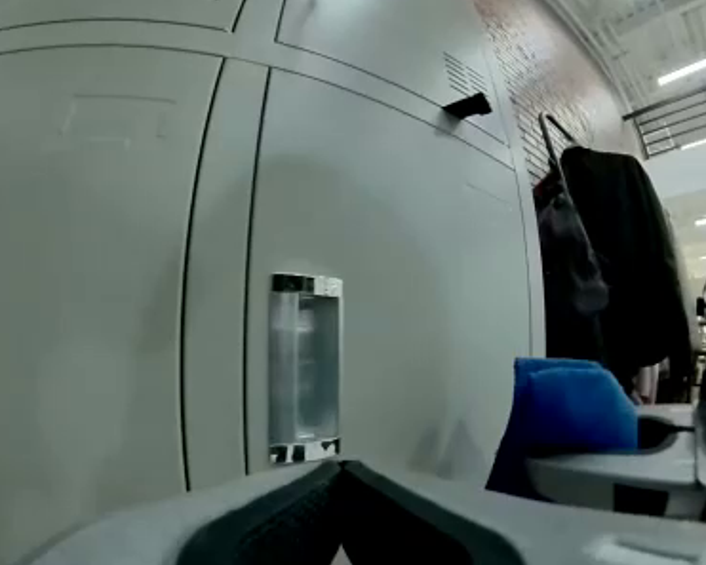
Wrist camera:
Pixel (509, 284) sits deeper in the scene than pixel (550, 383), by 0.111 m.
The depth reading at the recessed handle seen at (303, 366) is 0.152 m.
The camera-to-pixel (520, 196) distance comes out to 0.287 m.
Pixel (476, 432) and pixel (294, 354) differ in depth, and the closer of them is pixel (294, 354).
